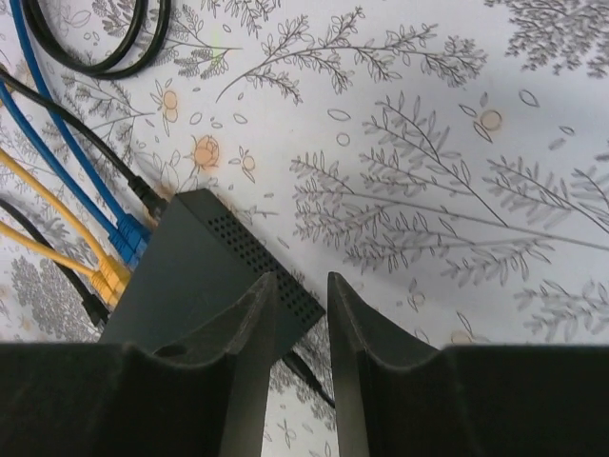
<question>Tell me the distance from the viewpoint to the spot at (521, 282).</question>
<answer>I'd estimate 153 mm.</answer>
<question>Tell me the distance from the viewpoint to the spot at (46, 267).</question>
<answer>I'd estimate 323 mm.</answer>
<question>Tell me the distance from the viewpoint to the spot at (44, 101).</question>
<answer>I'd estimate 209 mm.</answer>
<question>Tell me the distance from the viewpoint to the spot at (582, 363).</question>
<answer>I'd estimate 33 mm.</answer>
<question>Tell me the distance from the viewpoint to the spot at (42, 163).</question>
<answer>I'd estimate 290 mm.</answer>
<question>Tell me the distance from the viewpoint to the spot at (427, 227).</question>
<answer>I'd estimate 165 mm.</answer>
